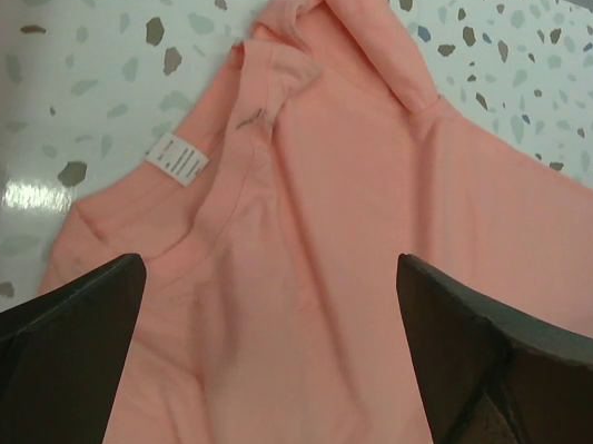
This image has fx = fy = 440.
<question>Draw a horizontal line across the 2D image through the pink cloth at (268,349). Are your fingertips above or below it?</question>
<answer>above</answer>
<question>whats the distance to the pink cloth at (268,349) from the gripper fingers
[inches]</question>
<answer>approx 7.2 in</answer>
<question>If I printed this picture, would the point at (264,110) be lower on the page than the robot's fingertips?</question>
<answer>no</answer>
